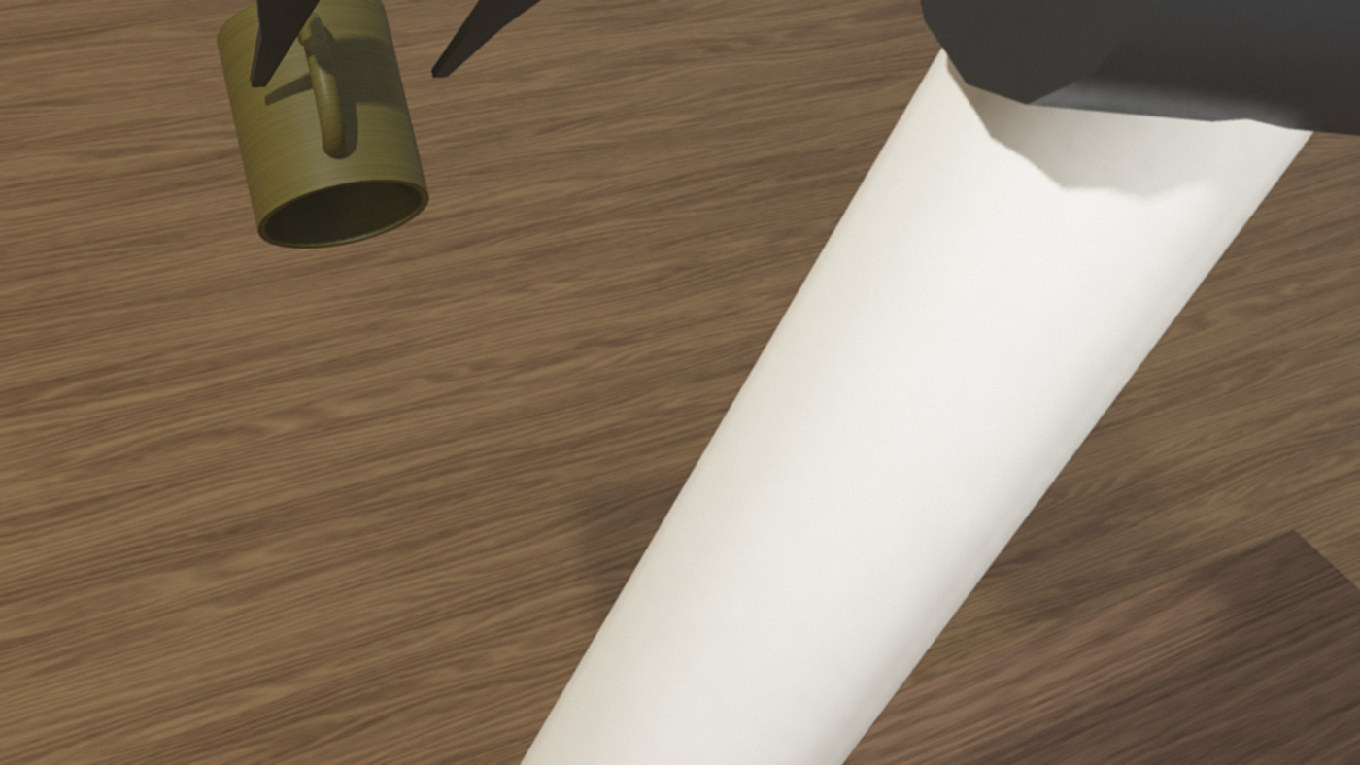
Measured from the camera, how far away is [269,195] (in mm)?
1078

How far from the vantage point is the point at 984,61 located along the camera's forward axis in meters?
0.54

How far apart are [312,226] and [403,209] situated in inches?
1.64

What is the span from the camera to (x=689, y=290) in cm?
284.6

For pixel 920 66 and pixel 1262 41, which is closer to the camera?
pixel 1262 41

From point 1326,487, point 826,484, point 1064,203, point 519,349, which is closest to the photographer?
point 1064,203

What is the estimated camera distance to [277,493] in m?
2.38

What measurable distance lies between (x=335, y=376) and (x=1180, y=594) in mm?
1351

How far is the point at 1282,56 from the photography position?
517 millimetres

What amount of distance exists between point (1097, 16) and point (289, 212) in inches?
26.48

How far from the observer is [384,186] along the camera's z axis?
3.730 ft

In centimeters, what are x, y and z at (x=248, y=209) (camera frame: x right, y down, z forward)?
(-45.3, -18.2, 269.8)

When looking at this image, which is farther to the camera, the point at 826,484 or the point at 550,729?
the point at 550,729

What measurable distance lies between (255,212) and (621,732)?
0.43 meters

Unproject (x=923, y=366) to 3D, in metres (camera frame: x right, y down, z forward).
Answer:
(0.058, -0.004, 0.611)

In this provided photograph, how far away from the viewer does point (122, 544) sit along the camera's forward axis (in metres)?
2.26

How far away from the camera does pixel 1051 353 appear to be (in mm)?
600
